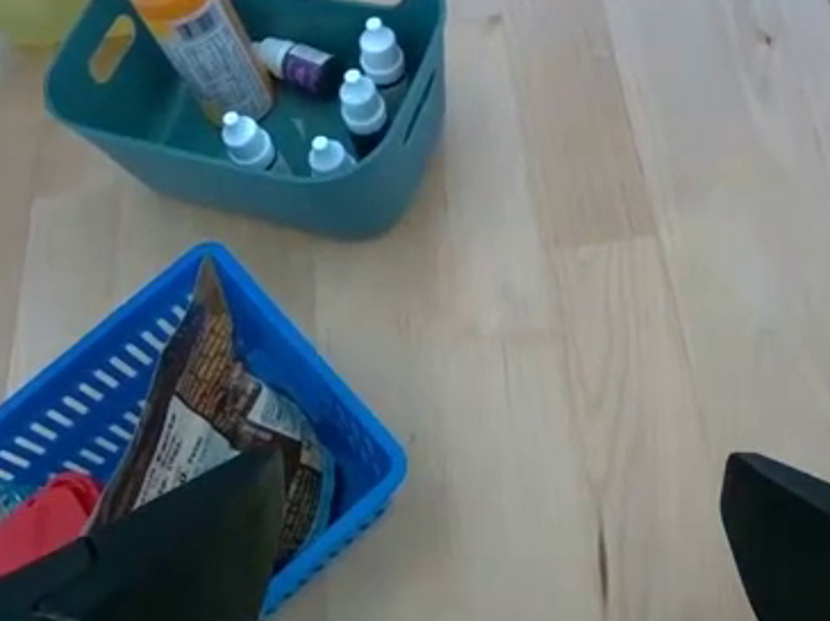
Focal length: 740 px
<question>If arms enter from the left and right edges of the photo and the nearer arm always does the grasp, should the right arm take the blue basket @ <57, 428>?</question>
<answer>no</answer>
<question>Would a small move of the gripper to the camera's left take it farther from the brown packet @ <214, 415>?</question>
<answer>no</answer>
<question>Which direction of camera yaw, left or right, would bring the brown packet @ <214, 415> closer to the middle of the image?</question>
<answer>left</answer>
